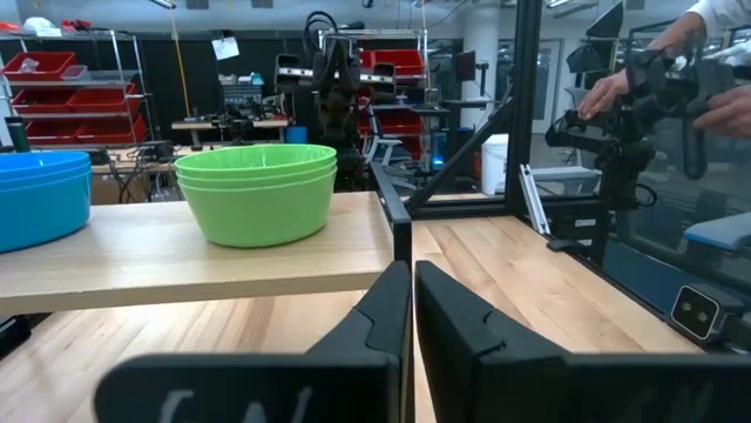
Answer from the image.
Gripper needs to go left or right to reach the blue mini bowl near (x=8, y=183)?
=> Left, as far as I can tell.
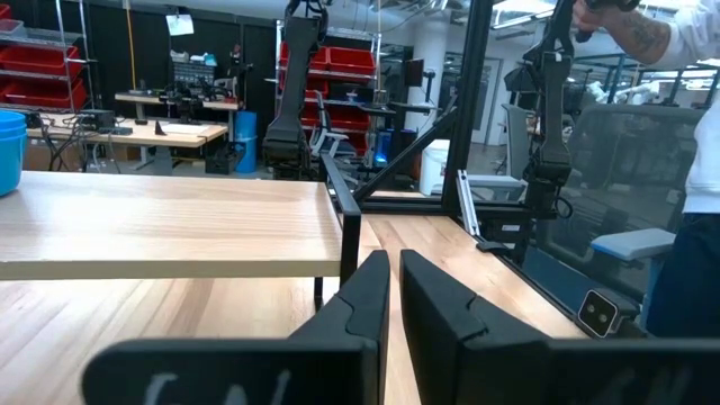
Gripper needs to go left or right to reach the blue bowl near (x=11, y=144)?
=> Left, as far as I can tell.
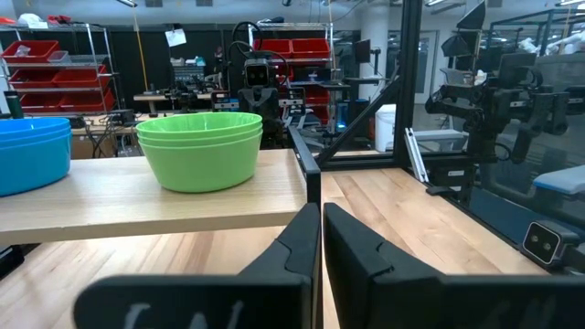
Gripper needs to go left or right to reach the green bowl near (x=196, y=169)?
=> Left, as far as I can tell.
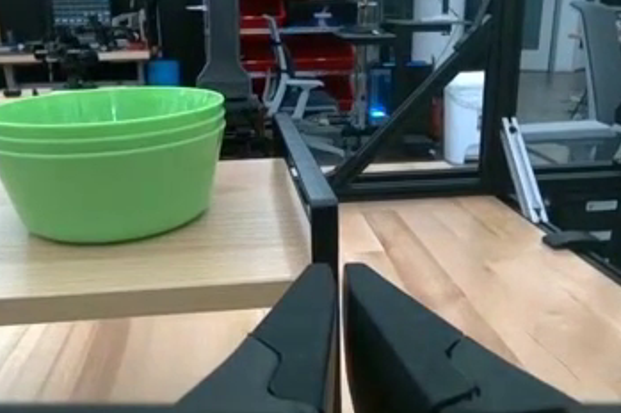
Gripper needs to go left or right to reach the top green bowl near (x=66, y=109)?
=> Left, as far as I can tell.
